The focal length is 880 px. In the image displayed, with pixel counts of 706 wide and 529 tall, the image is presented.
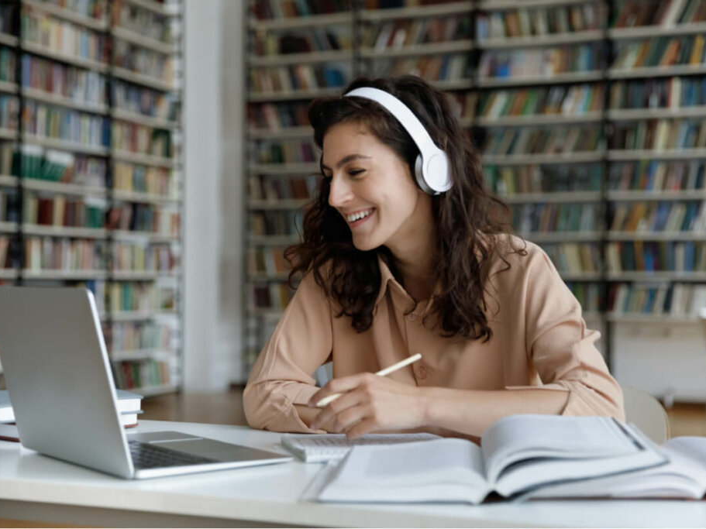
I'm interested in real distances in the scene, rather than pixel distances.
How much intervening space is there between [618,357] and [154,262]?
3.30m

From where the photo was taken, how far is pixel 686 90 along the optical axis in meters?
5.79

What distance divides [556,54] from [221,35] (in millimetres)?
2624

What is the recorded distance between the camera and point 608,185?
236 inches

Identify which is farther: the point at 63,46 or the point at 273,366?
the point at 63,46

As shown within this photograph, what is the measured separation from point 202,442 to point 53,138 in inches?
181

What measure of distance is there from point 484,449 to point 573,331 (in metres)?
0.52

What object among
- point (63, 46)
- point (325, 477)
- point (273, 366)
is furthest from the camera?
point (63, 46)

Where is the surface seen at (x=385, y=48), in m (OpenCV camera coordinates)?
(0.24, -1.59, 6.50)

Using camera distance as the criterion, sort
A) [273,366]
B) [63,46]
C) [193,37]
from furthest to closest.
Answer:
[193,37], [63,46], [273,366]

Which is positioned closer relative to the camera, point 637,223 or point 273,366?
point 273,366

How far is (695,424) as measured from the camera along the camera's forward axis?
509 centimetres

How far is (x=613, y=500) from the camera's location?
32.6 inches

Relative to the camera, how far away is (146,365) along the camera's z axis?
609cm

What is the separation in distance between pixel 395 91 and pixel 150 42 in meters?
4.95

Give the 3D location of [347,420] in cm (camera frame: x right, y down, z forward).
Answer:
(-1, 18, 104)

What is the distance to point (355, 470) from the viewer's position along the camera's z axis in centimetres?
87

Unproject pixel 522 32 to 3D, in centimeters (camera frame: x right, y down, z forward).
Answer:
(118, -161, 611)

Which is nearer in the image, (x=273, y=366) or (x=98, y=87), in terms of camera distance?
(x=273, y=366)

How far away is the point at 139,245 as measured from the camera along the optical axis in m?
6.14

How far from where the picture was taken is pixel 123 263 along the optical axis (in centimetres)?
591

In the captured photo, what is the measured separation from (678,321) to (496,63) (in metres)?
2.16

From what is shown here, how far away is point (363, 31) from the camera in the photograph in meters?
6.62
